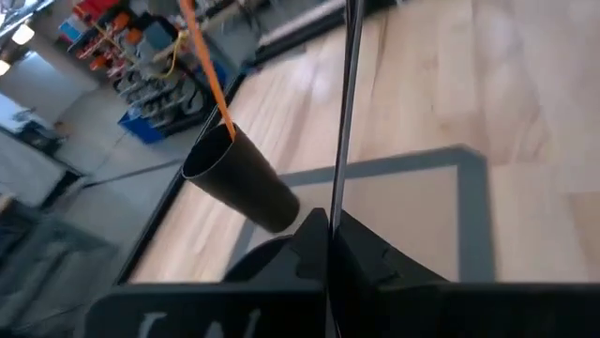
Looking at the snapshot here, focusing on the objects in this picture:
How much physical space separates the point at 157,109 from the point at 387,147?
138.49 inches

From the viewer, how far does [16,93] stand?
348.3 centimetres

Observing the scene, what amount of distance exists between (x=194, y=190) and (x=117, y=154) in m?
4.349

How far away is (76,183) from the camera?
3926 millimetres

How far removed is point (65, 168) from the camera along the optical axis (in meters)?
3.824

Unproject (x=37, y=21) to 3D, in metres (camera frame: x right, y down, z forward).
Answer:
(-2.979, -1.694, 3.380)

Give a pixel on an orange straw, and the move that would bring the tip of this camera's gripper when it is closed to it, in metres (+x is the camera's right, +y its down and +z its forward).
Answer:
[213,78], offset (-0.088, -0.101, 0.154)

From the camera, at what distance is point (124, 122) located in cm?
367.9

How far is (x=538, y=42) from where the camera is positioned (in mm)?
338

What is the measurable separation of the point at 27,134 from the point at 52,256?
7.090ft

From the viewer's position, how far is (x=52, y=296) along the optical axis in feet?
7.240

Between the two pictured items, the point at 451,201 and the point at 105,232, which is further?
the point at 105,232

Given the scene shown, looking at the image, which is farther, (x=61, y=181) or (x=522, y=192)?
(x=61, y=181)

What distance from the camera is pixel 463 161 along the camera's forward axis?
29.8 centimetres

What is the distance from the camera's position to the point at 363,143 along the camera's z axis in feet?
1.293

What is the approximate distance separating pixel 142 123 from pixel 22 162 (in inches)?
56.76

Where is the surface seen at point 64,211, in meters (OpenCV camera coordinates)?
(-2.970, 0.491, 3.745)

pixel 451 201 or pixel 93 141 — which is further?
pixel 93 141
